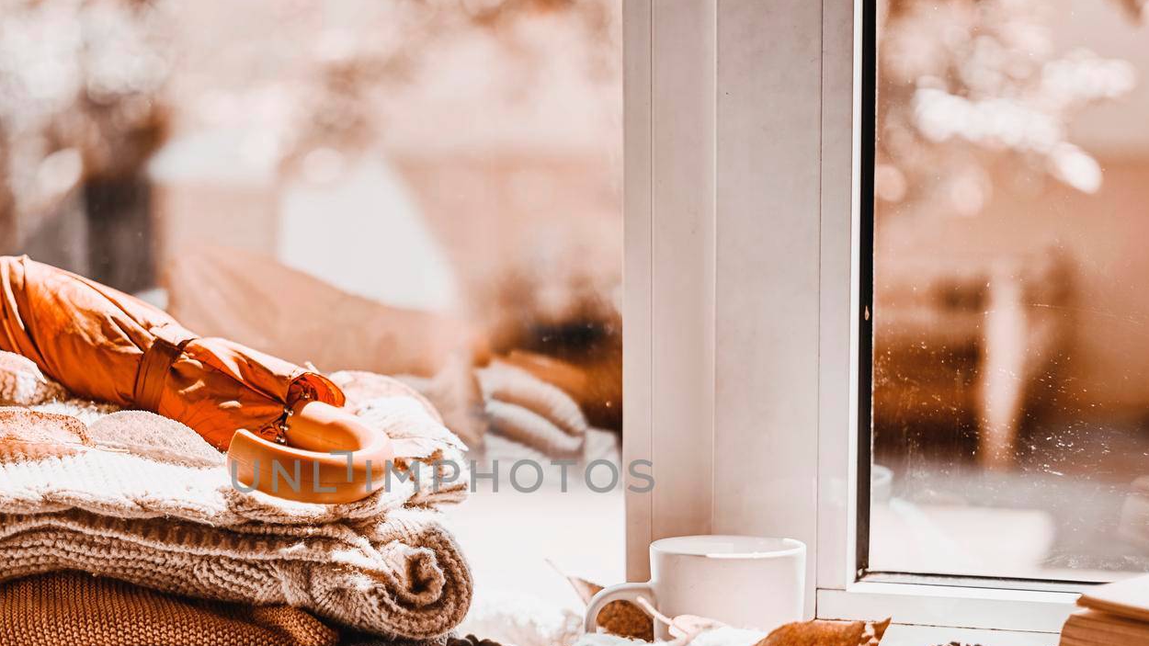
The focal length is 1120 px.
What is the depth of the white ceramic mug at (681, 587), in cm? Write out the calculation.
Opposite edges: (589, 601), (804, 601)
True size ≈ 14.3 cm
Apparent size = 804 − 589 = 215 px
Depth = focal length × true size ÷ apparent size = 1120 × 14.3 ÷ 215 = 74.5 cm
